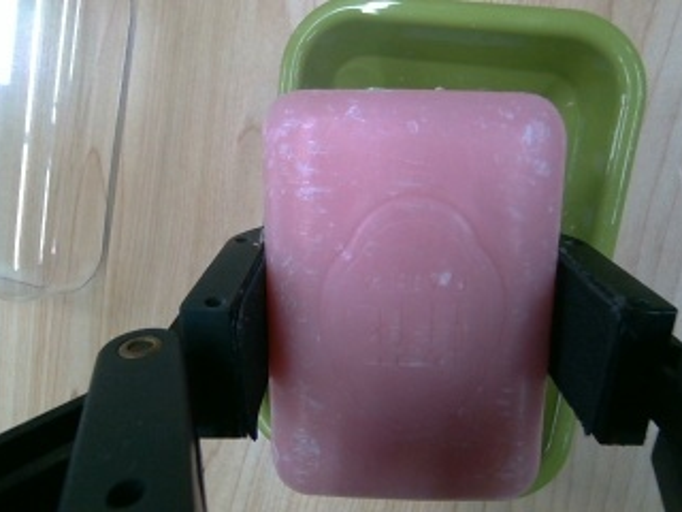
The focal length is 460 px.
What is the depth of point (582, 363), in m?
0.076
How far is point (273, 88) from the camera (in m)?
0.159
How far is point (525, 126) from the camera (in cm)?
7.2
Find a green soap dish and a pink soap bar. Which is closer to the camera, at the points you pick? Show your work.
Green soap dish: pixel (555, 54), depth ≈ 11.7 cm
Pink soap bar: pixel (414, 176), depth ≈ 7.4 cm
Compare the depths: 7.4 < 11.7
Closer to the camera: pink soap bar
